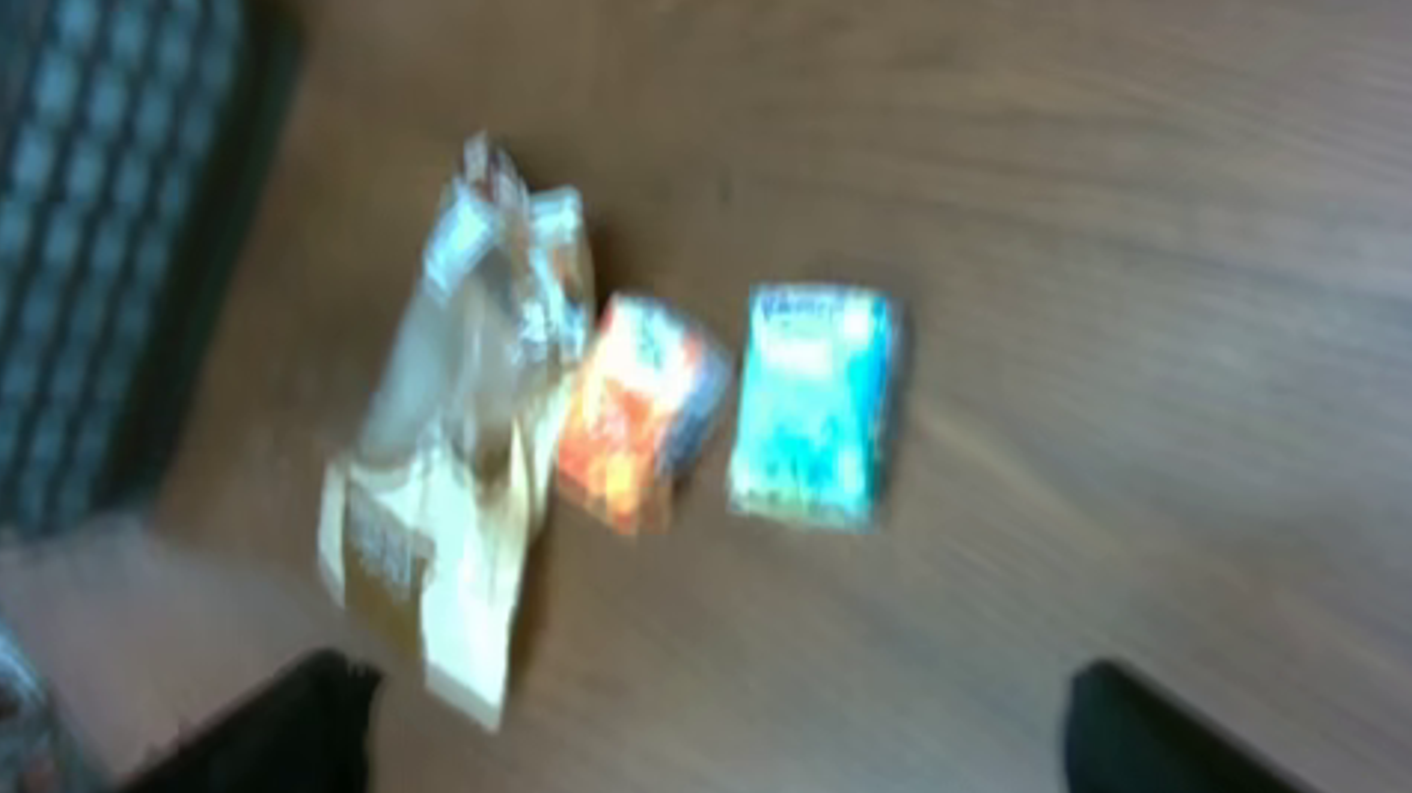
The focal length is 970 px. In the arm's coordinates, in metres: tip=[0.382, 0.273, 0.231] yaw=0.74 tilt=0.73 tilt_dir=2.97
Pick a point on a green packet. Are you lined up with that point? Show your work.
Green packet: at (824, 328)
Spot straight below the gripper: (1111, 548)
Gap right in the picture: about -0.088 m
Gap up in the picture: about 0.073 m
Picture right, in the arm's axes = (cos(yaw), sin(yaw)) = (cos(0.74), sin(0.74)) = (0.738, 0.674)
Picture up, in the arm's axes = (-sin(yaw), cos(yaw)) = (-0.674, 0.738)
Move = gap right * picture right + gap up * picture up = -0.088 * (0.738, 0.674) + 0.073 * (-0.674, 0.738) = (-0.114, -0.005) m
New position = tip + move = (0.382, 0.273) + (-0.114, -0.005) = (0.268, 0.268) m
Length of the move = sqrt((-0.114)^2 + (-0.005)^2) = 0.114 m
Lined up (within 0.02 m)? 0.114 >= 0.02, so no
